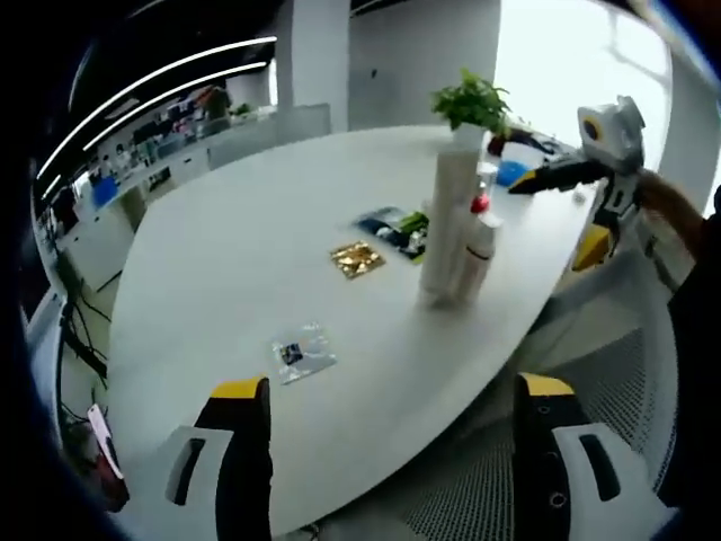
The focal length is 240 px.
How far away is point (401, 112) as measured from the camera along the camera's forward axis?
7.969ft

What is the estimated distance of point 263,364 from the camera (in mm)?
227

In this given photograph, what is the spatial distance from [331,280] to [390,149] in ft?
2.263

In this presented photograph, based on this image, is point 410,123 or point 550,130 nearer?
point 550,130

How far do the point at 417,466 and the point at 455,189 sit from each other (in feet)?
0.809

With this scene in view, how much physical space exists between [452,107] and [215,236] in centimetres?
97.8

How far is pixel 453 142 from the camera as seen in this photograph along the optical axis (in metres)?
0.995

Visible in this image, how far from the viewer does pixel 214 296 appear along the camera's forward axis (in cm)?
28.9

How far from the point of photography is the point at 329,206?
1.531 feet

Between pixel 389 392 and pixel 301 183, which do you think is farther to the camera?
pixel 301 183

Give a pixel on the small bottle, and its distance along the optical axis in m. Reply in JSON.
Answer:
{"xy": [477, 250], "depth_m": 0.237}

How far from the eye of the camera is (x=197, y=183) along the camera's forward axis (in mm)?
668

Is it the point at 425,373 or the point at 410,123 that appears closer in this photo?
the point at 425,373

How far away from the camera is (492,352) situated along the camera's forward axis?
0.810 ft

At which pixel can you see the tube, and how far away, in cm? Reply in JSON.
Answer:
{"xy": [451, 227], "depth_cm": 21.1}

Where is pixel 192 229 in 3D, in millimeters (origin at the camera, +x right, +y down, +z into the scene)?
(-458, -115, 424)

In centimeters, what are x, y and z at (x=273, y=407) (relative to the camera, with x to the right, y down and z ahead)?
(-11.1, 13.0, 19.5)

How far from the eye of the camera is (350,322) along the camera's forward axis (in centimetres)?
27.4

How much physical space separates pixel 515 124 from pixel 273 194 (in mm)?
1063
